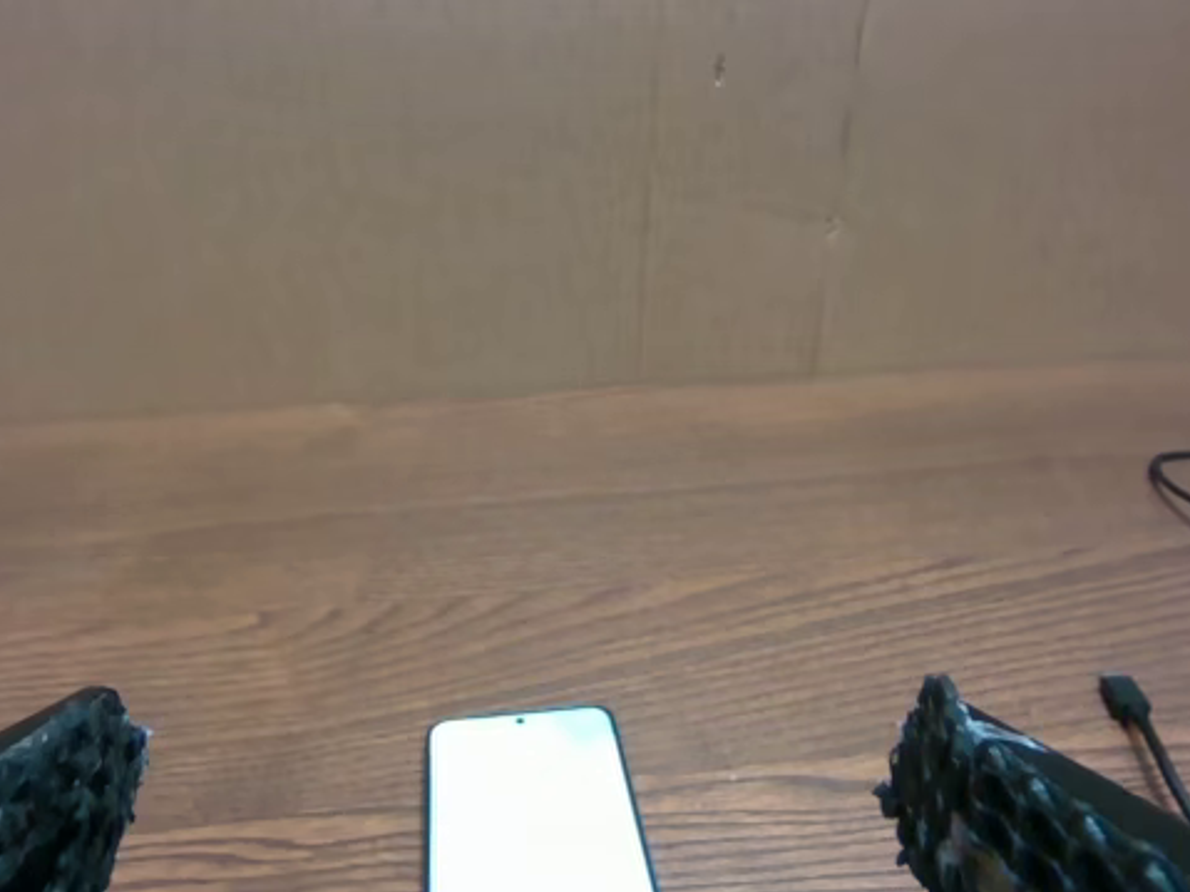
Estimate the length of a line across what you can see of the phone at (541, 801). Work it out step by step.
Real size: about 7.5 cm
Edge pixels: (428, 801), (634, 801)
Size in the image = 634 - 428 = 206 px
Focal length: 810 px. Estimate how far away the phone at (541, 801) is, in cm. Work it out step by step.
Depth = focal length * real size / size in the image = 810 * 7.5 / 206 = 29.5 cm
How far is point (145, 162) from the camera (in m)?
0.544
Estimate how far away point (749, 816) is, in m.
0.292
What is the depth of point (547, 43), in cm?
53.7
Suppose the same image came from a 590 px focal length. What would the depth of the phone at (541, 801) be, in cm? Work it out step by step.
Depth = focal length * real size / size in the image = 590 * 7.5 / 206 = 21.5 cm
